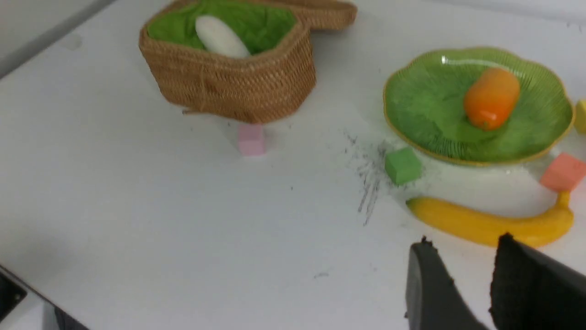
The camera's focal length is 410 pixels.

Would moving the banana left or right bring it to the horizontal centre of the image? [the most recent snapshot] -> left
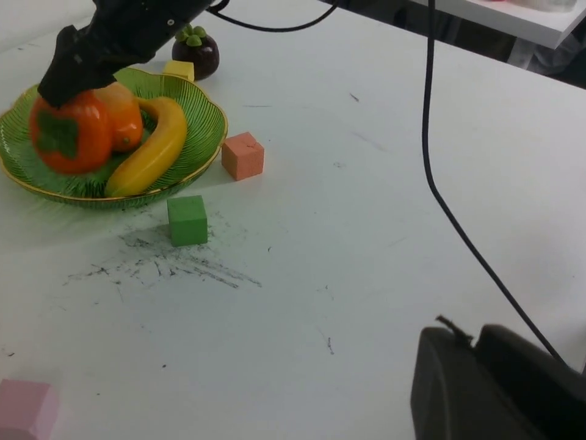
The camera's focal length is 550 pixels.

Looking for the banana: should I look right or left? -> left
